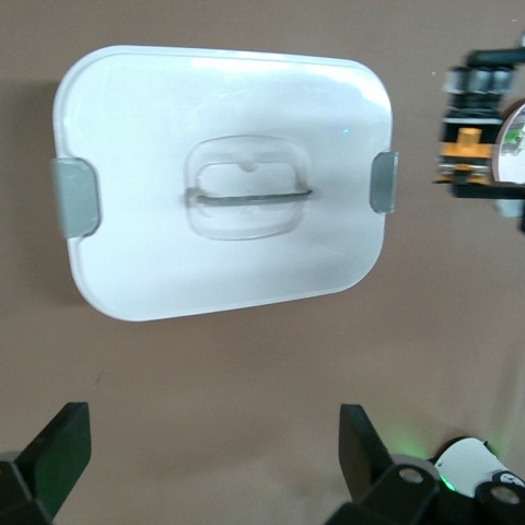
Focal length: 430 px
Hooking the held switch and towing it leftward across the picture would take it which way, away from the centre or toward the centre? toward the centre
Suppose the held switch gets bumped rightward in the photo. Does that move it toward the centre? no
